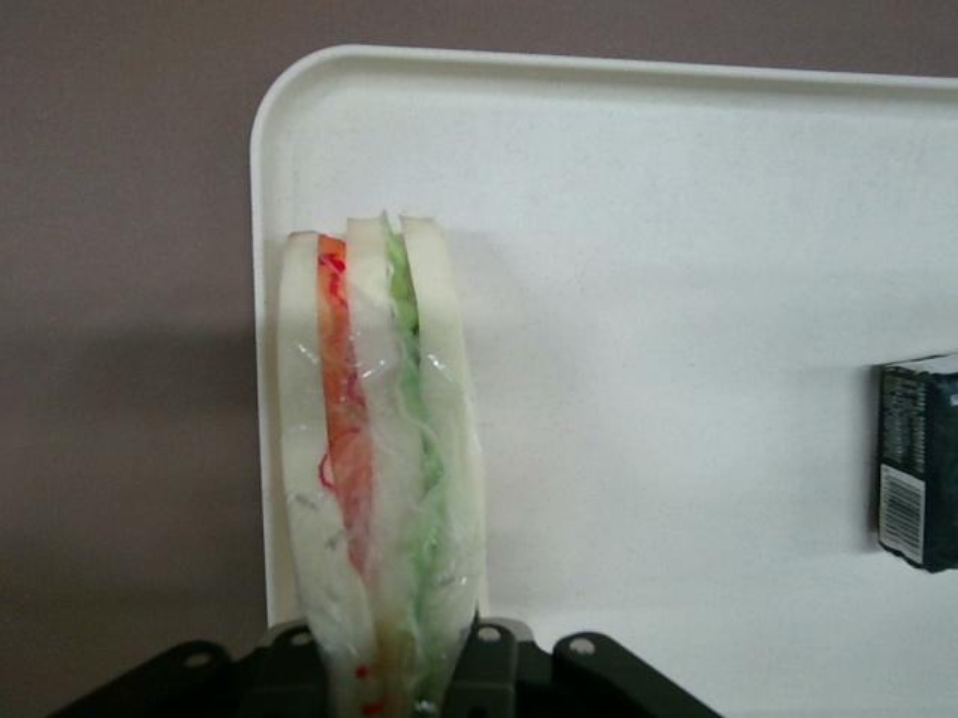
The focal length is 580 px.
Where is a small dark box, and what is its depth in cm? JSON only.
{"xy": [919, 389], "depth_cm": 19.4}
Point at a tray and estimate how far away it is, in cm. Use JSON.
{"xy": [693, 247], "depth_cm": 20.5}
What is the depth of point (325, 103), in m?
0.190
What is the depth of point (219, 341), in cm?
20.2
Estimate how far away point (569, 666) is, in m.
0.105
